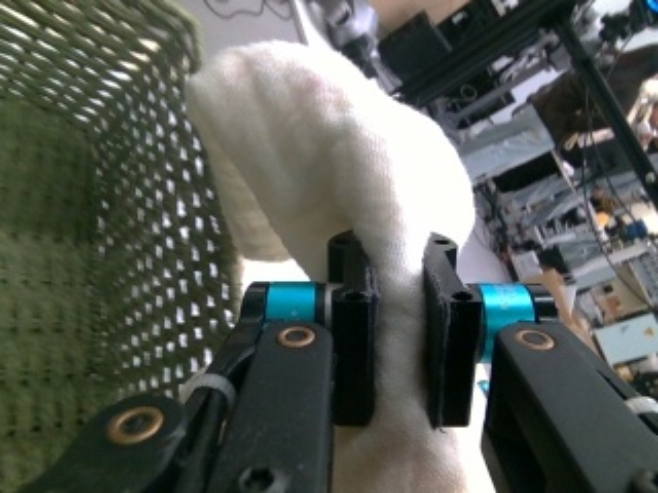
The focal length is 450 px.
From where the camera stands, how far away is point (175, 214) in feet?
0.73

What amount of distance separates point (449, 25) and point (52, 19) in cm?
288.8

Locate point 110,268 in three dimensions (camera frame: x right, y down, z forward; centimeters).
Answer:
(-12.5, 1.2, 25.9)

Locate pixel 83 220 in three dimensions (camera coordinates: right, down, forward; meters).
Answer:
(-0.148, -0.015, 0.273)

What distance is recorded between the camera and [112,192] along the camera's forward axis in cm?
27.2

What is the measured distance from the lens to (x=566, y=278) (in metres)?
3.29

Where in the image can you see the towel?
[342,167]

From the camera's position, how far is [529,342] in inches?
2.74

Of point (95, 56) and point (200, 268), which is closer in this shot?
point (200, 268)

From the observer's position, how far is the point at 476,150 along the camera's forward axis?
10.181 ft

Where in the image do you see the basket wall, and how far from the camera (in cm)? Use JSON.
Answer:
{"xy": [42, 235], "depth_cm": 25.1}

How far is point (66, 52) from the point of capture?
0.820 feet

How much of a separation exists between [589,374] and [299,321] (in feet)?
0.14

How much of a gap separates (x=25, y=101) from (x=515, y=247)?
3615 millimetres

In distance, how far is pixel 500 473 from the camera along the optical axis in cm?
7.1

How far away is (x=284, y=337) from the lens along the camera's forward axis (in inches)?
2.83

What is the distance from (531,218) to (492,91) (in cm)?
107.0

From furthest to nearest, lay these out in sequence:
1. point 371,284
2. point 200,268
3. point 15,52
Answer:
point 15,52 > point 200,268 > point 371,284

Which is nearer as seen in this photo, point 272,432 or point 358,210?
point 272,432
